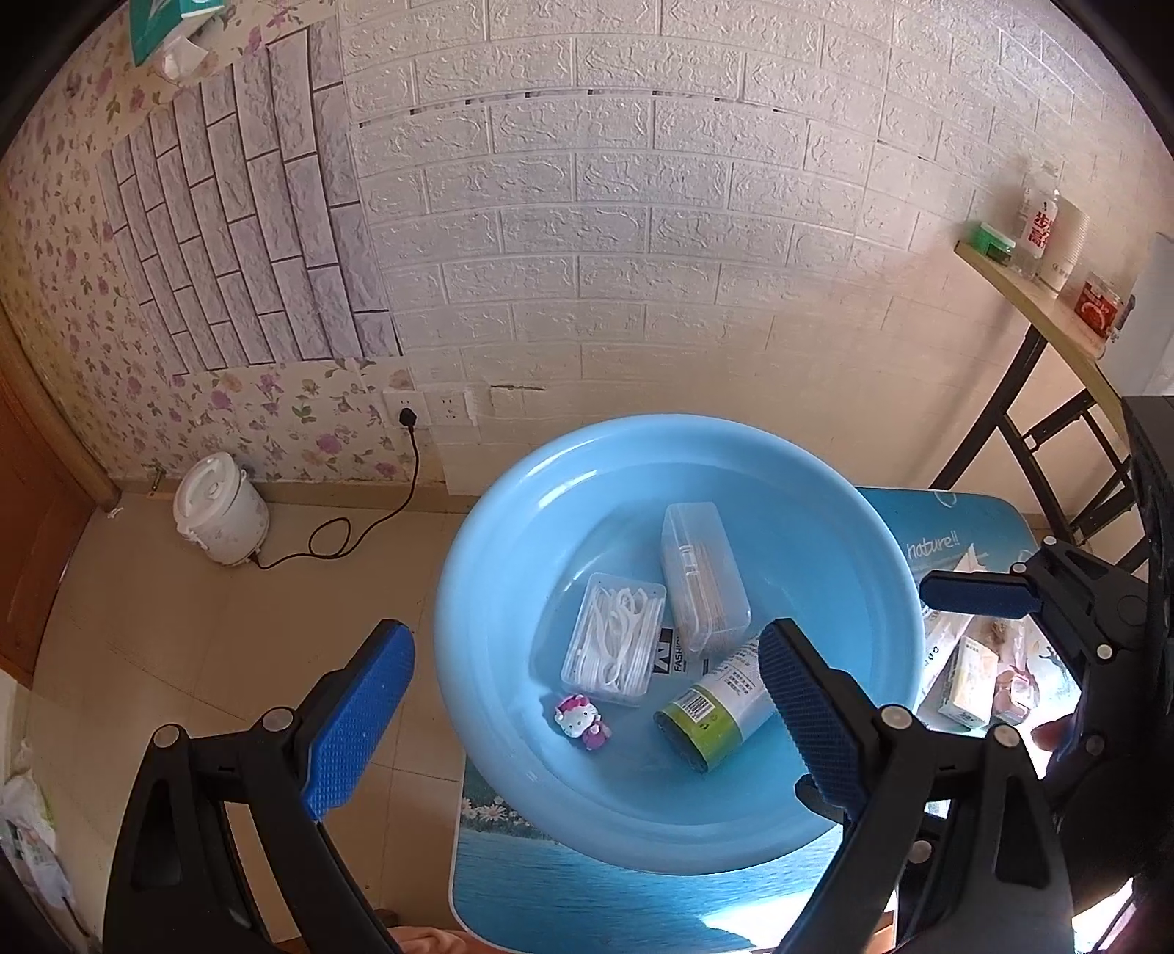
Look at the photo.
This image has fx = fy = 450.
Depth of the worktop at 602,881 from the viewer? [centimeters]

19

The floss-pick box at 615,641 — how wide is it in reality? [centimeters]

5

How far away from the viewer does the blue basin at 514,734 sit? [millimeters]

176

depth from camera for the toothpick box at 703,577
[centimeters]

25

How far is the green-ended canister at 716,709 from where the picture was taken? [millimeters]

210

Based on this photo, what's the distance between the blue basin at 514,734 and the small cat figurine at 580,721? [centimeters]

7

